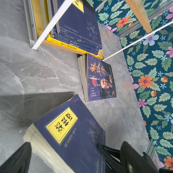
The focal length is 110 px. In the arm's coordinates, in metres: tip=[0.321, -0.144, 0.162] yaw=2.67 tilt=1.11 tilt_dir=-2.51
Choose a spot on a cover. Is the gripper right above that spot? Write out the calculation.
Cover: pixel (79, 139)
Going straight down, the gripper lands at: (47, 147)
Gap right in the image ≈ 0.072 m
Gap up in the image ≈ 0.010 m
Image right, in the arm's axes = (cos(yaw), sin(yaw)) = (cos(2.67), sin(2.67)) = (-0.891, 0.454)
Image up, in the arm's axes = (-sin(yaw), cos(yaw)) = (-0.454, -0.891)
Move = gap right × image right + gap up × image up = 0.072 × (-0.891, 0.454) + 0.010 × (-0.454, -0.891) = (-0.069, 0.024) m
Goal = tip + move = (0.321, -0.144) + (-0.069, 0.024) = (0.252, -0.120) m
Distance to move = √((-0.069)² + 0.024²) = 0.073 m
Lined up (within 0.02 m)? 0.073 ≥ 0.02, so no
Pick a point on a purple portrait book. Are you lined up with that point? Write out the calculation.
Purple portrait book: pixel (101, 81)
Going straight down, the gripper lands at: (47, 147)
Gap right in the image ≈ 0.247 m
Gap up in the image ≈ 0.208 m
Image right, in the arm's axes = (cos(yaw), sin(yaw)) = (cos(2.67), sin(2.67)) = (-0.891, 0.454)
Image up, in the arm's axes = (-sin(yaw), cos(yaw)) = (-0.454, -0.891)
Move = gap right × image right + gap up × image up = 0.247 × (-0.891, 0.454) + 0.208 × (-0.454, -0.891) = (-0.315, -0.073) m
Goal = tip + move = (0.321, -0.144) + (-0.315, -0.073) = (0.006, -0.217) m
Distance to move = √((-0.315)² + (-0.073)²) = 0.323 m
Lined up (within 0.02 m)? 0.323 ≥ 0.02, so no
